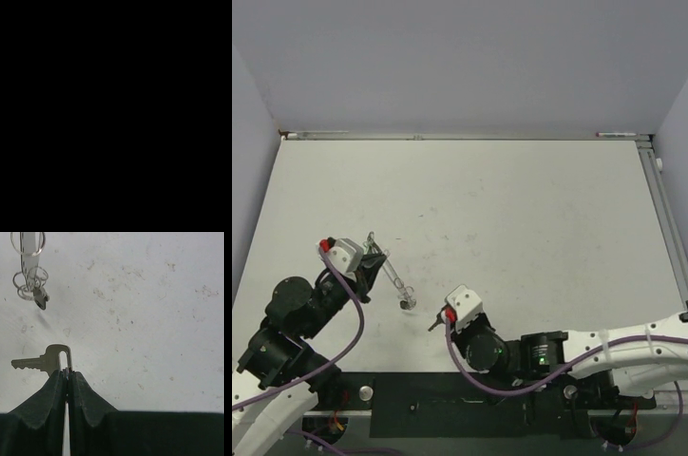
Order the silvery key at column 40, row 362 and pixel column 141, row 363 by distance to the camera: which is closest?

Going with the silvery key at column 40, row 362.

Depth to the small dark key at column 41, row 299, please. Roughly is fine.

The depth is 305 mm.

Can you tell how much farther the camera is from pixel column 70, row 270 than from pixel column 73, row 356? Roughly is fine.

Pixel column 70, row 270 sits 48 mm further back.

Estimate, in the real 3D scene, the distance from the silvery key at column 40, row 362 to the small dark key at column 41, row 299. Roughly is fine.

Just about 174 mm.

